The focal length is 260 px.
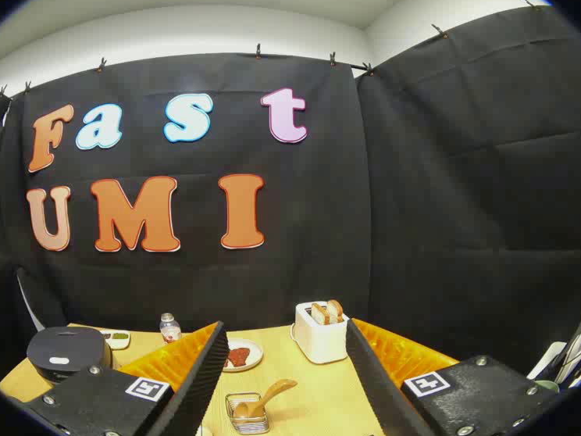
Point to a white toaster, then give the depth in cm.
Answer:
(320, 331), 58.4 cm

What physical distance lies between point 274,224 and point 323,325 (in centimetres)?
46.3

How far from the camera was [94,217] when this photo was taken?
73.2 cm

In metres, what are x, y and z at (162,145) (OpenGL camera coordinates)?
(-0.475, 0.303, -0.803)

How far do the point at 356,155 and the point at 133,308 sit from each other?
1.199 m

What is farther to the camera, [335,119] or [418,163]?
[335,119]

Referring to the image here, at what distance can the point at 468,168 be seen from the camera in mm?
698

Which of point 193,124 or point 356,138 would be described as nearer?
point 193,124

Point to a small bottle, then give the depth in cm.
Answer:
(168, 327), 58.6 cm

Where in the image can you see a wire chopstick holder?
[247, 412]

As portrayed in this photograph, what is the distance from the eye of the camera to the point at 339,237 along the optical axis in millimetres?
1014

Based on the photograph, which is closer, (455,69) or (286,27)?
(455,69)

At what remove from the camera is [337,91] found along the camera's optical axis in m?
1.099

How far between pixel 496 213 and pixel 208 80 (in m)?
1.219

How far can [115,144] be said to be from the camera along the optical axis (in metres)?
0.752

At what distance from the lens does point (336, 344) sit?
592mm

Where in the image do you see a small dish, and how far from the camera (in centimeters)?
[118,337], 65.5 centimeters

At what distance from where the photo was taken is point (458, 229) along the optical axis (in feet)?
2.413

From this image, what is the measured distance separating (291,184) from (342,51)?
1184 millimetres

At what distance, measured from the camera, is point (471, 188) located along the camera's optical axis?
694 millimetres

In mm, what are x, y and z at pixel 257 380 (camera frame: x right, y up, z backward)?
(-82, -481, -520)

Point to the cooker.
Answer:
[67, 352]
